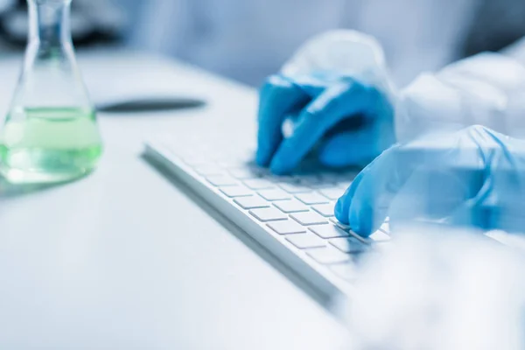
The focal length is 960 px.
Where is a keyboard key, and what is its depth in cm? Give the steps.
Position in the image: (328, 255)
Edges: (306, 253), (349, 258)
Apparent size = sqrt((349 - 306)^2 + (258 - 253)^2) = 43 px
Real size: about 2.2 cm
Distance = focal length * real size / apparent size = 960 * 2.2 / 43 = 49.1 cm
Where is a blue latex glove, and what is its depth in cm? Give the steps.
Position in the image: (321, 121)
Edges: (260, 122), (393, 117)
Apparent size = sqrt((393 - 260)^2 + (122 - 117)^2) = 133 px
Real size: about 8.8 cm
Distance = focal length * real size / apparent size = 960 * 8.8 / 133 = 63.5 cm
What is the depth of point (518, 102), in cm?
62.8
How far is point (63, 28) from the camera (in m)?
0.599
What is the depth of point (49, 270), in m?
0.479
